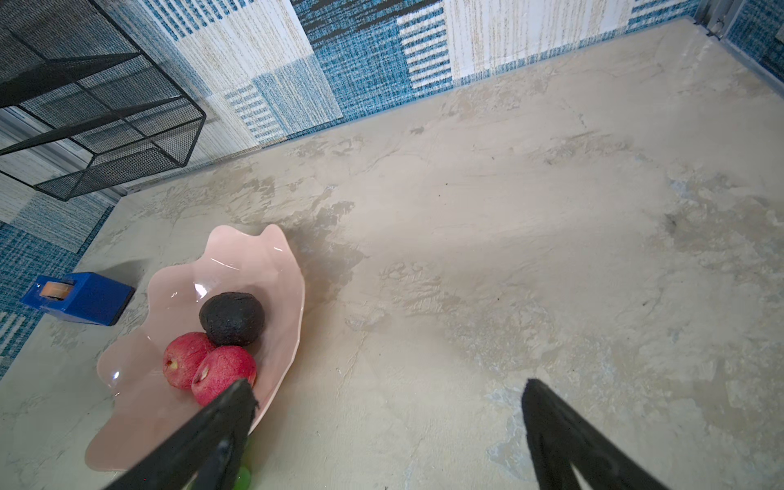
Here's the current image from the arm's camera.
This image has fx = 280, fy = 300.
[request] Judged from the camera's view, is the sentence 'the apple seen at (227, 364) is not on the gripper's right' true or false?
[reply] True
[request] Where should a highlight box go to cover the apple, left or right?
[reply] Left
